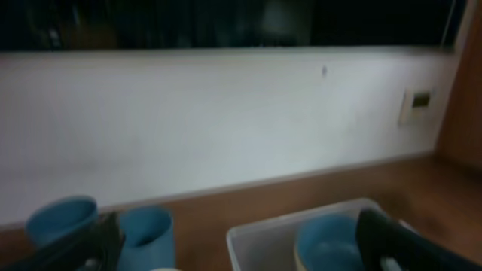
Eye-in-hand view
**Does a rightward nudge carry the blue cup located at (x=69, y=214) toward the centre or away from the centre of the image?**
toward the centre

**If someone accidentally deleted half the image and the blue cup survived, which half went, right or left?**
right

